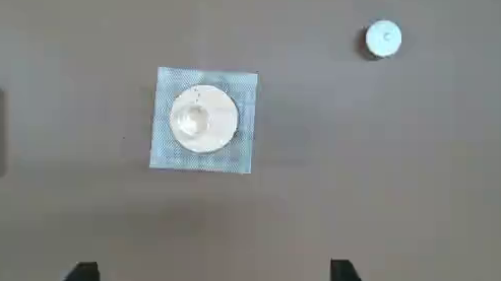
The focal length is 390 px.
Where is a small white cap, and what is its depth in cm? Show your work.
Position in the image: (384, 32)
Endpoints: (384, 20), (384, 57)
Size in the image = 57 - 20 = 37 px
Actual size ≈ 5.3 cm
Depth = focal length · actual size / size in the image = 390 · 5.3 / 37 = 55.9 cm
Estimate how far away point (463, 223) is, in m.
0.602
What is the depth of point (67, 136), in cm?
61.8
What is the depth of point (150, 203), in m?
0.617
